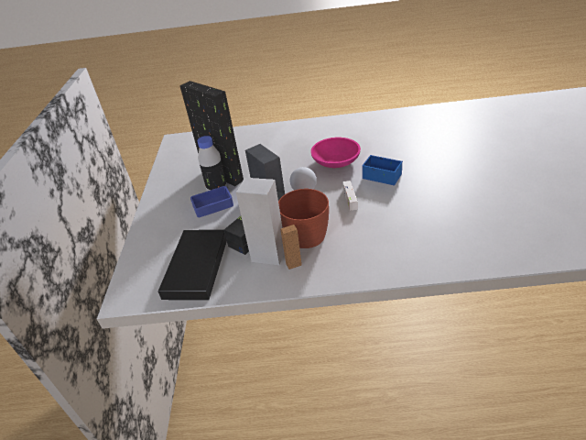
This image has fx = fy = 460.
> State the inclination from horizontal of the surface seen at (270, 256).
90 deg
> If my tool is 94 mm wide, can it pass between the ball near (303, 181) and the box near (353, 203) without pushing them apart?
No
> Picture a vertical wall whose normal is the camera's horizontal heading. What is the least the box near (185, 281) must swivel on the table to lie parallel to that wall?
85 deg
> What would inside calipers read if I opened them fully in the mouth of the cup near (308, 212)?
90 mm
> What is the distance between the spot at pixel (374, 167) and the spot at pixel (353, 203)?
155 mm
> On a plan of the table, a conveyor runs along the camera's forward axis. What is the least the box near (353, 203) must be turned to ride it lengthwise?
1 deg
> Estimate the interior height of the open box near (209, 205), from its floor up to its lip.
19 mm
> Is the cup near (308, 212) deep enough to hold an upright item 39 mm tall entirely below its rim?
Yes
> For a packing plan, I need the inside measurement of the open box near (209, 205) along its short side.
46 mm
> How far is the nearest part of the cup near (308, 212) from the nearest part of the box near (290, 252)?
19 mm
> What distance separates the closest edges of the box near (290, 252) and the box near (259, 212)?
11 mm
